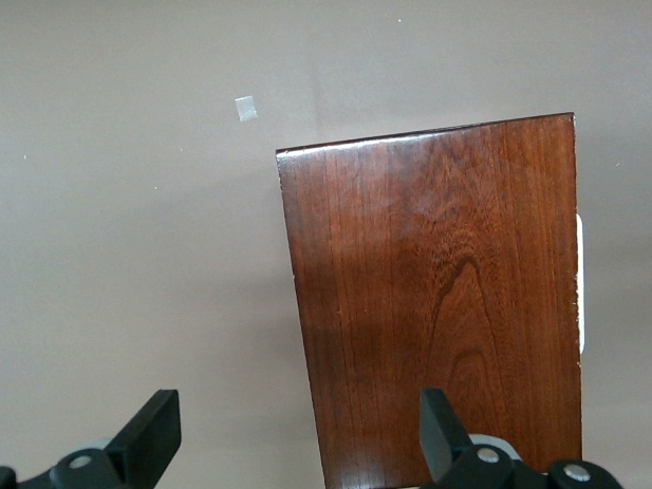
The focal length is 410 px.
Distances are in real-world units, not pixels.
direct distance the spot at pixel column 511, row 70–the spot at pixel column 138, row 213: 21.1 in.
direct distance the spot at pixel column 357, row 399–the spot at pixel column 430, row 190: 8.1 in.
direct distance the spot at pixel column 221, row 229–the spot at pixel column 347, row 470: 13.4 in.
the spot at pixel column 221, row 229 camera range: 22.4 in.
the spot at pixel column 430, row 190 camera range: 13.9 in.
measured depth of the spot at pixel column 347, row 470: 15.7 in.
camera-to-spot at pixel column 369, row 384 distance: 15.1 in.
